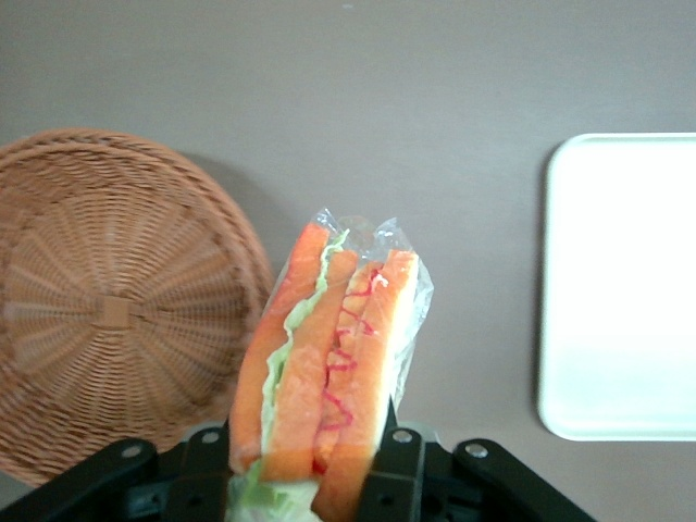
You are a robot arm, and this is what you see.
Measured from the camera, the point at <110, 438> is 37.0 cm away.
The direct distance between the point at <660, 154> and the point at <276, 326> works out to 37.4 cm.
Measured from the camera, the point at <255, 378> is 12.1 cm away.
As the crow flies, the point at <110, 438> to the point at <94, 268> is 15.2 cm.
